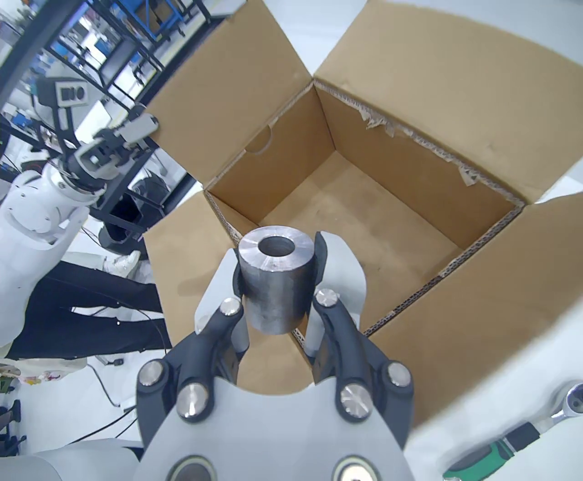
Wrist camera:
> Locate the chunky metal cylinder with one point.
(274, 283)
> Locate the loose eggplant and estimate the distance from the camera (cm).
I can't spot any loose eggplant.
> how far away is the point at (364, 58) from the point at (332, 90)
5.5 cm.
